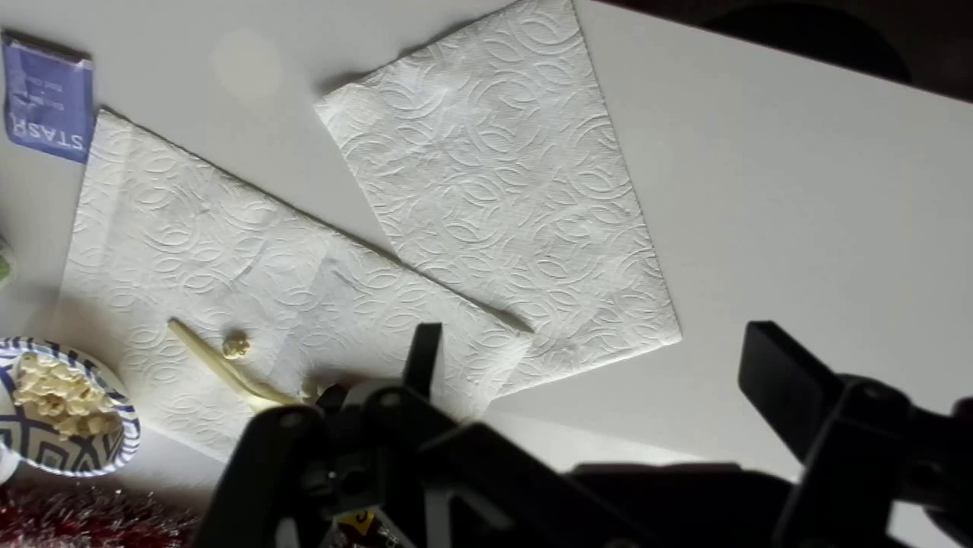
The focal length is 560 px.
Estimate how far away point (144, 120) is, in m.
0.40
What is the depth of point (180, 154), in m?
0.41
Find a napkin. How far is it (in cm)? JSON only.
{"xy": [471, 130], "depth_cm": 39.2}
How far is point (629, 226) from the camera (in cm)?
41.7
